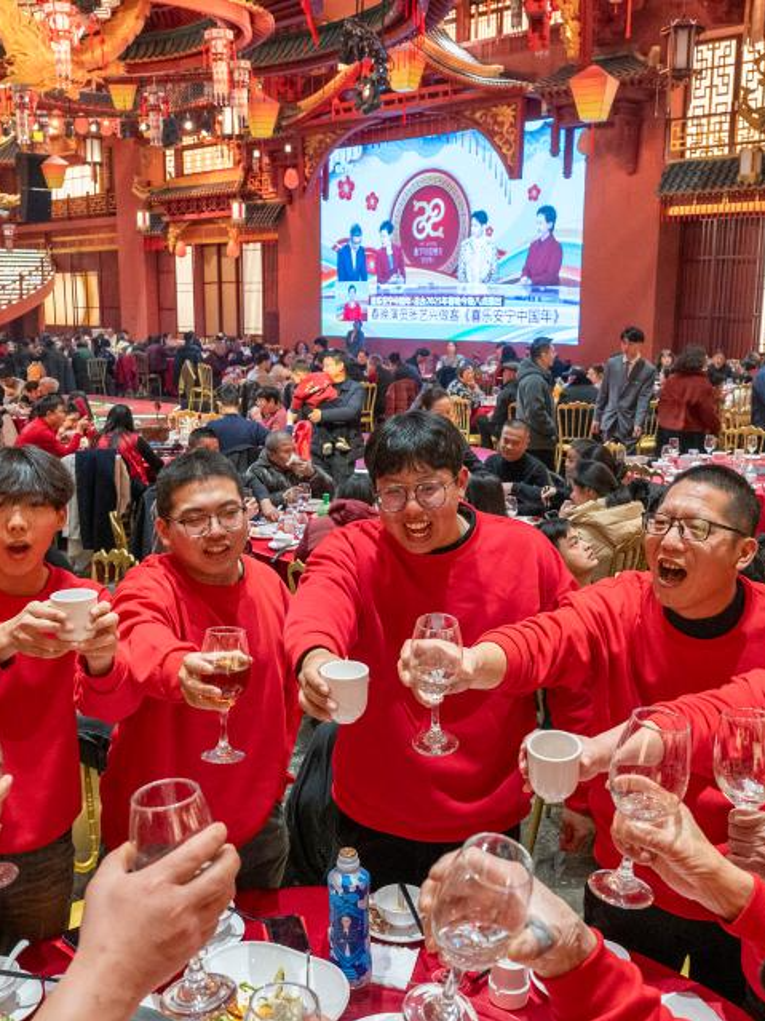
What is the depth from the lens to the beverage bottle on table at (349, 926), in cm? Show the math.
Opposite edges: (351, 847), (353, 989)
True span across the view ~ 24.2 cm
Span in the image = sqrt((353 - 351)**2 + (989 - 847)**2) = 142 px
Focal length ~ 980 px
Depth = focal length * true span / span in the image = 980 * 24.2 / 142 = 167.0 cm
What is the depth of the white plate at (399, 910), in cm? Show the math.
Opposite edges: (396, 884), (396, 944)
True span across the view ~ 11.3 cm
Span in the image = 944 - 884 = 60 px
Depth = focal length * true span / span in the image = 980 * 11.3 / 60 = 184.6 cm
